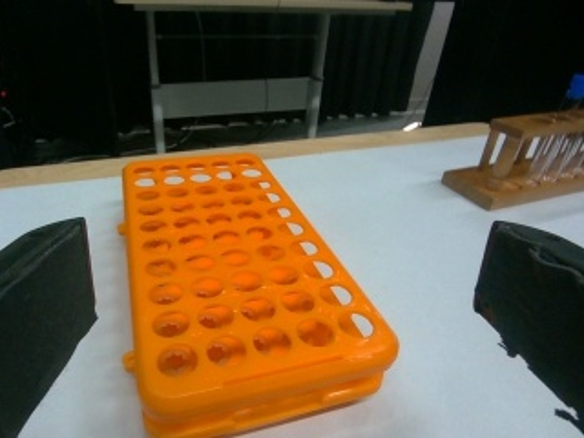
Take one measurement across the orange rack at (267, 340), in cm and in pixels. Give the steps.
Physical span ≈ 12.5 cm
Edges: (132, 298), (360, 291)
Span in the image = √((360 - 132)² + (298 - 291)²) = 228 px
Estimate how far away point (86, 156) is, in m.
1.886
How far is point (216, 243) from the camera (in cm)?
25.8
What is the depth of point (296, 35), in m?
2.090
